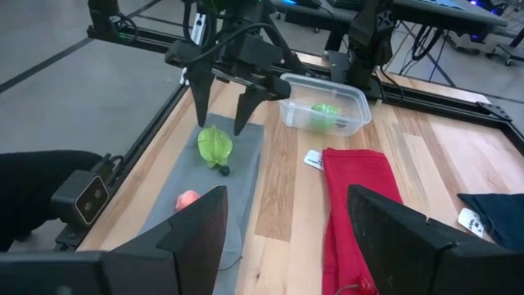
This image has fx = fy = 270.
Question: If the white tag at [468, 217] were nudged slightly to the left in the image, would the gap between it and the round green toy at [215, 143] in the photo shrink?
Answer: Yes

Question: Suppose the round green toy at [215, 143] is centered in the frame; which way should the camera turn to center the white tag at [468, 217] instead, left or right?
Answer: Right

